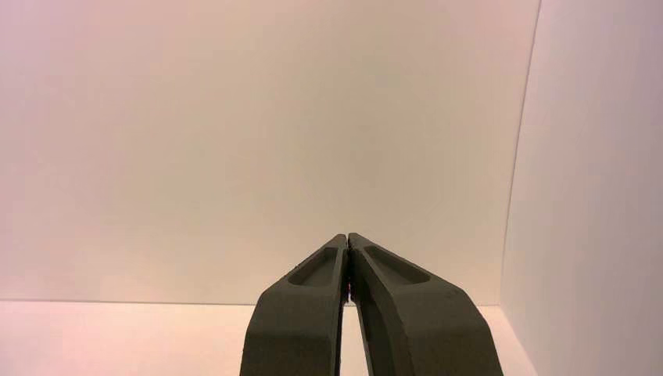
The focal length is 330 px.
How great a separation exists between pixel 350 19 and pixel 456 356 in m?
0.546

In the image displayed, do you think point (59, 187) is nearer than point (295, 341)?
No

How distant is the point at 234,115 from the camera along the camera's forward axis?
22.66 inches

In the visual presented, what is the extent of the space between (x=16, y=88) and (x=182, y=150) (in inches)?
12.51

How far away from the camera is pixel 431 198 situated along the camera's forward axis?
0.597 m

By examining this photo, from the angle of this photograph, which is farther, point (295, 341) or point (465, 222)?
point (465, 222)

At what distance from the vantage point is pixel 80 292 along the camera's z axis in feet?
2.360

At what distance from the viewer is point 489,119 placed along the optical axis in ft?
1.829

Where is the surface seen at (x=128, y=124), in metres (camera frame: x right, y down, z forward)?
(-0.362, -0.111, 0.594)

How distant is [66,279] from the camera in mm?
711

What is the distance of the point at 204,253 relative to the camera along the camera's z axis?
66.4 cm

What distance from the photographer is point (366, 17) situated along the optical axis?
20.63 inches

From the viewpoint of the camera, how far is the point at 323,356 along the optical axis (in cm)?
6.9

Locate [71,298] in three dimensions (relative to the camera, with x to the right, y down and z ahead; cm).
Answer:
(-56.8, 24.6, 72.4)

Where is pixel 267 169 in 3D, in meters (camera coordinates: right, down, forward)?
(-0.111, -0.029, 0.598)

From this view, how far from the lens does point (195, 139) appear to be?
0.593 m

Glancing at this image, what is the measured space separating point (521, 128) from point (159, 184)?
0.657 meters

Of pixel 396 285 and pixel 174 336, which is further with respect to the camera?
pixel 174 336

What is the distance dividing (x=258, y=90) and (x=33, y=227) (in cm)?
56.2

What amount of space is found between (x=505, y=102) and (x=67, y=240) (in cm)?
88.2

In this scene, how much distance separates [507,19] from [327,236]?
46.8 cm
